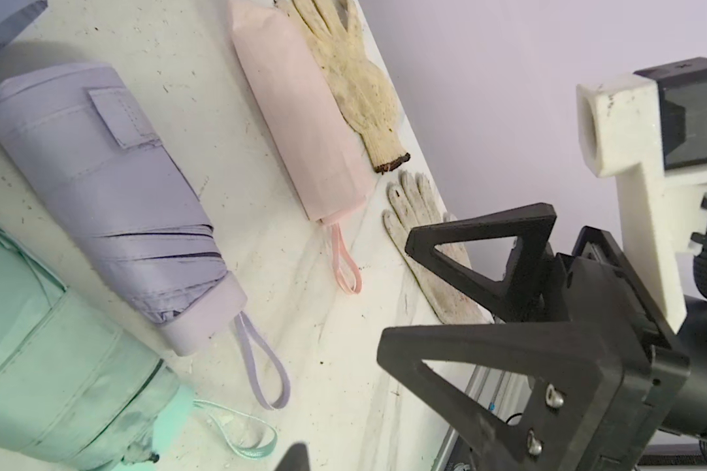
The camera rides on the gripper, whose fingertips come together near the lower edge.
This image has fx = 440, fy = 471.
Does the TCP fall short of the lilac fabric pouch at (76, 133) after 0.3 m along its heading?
No
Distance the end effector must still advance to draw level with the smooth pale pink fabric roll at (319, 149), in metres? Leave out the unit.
0.294
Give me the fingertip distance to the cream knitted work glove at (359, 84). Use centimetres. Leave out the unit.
44.8
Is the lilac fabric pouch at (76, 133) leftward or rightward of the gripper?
left
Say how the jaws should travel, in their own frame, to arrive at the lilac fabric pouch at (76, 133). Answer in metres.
left: 0.163, up: 0.025 and forward: 0.151
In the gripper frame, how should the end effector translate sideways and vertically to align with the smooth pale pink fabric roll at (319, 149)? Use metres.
left: 0.071 and down: 0.031
